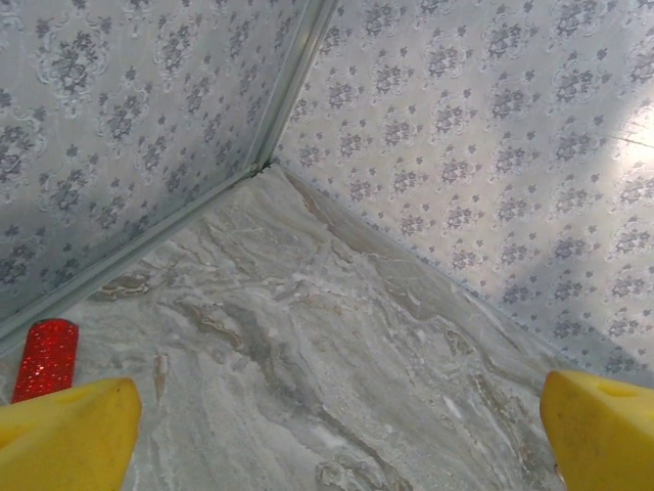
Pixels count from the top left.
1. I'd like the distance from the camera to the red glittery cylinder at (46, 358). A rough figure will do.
~33 centimeters
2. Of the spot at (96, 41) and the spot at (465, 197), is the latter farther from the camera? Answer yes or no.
yes
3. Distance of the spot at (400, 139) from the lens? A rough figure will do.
~68 centimeters
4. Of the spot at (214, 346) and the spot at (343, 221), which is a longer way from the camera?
the spot at (343, 221)
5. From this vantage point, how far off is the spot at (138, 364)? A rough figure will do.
~39 centimeters
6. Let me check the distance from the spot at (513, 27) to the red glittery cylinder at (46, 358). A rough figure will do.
~66 centimeters
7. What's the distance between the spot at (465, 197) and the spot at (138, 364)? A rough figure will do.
~55 centimeters
